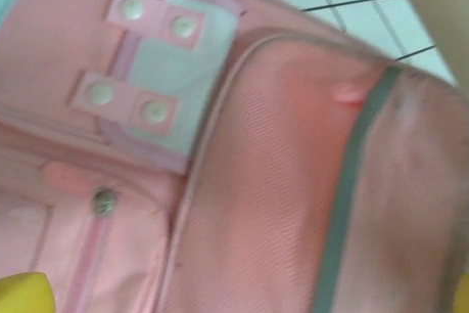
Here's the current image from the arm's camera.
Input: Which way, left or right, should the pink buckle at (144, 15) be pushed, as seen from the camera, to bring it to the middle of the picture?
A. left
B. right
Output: B. right
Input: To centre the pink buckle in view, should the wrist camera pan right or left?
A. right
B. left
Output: B. left
